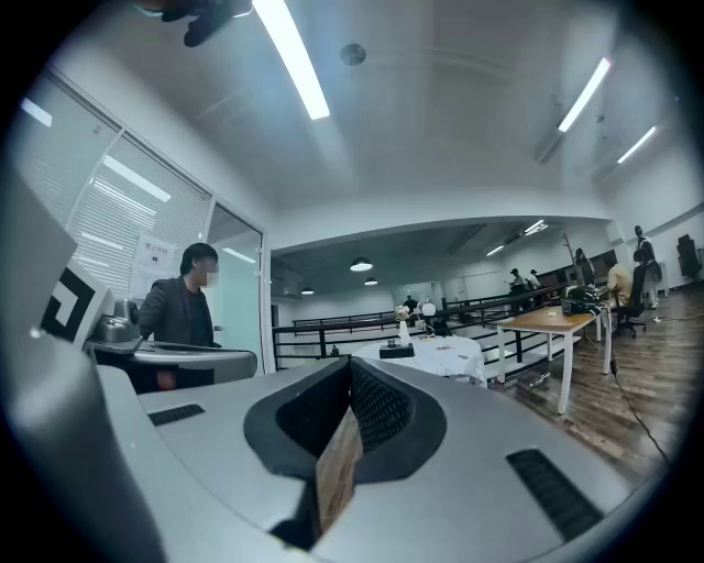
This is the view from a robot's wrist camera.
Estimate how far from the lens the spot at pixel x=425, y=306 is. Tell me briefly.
About 1.52 m.
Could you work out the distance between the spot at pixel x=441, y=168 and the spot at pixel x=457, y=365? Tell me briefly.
Estimated: 2.73 m.
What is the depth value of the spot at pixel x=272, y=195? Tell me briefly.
It's about 2.51 m away.
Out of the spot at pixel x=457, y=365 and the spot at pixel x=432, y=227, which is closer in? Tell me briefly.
The spot at pixel x=457, y=365, it seems.
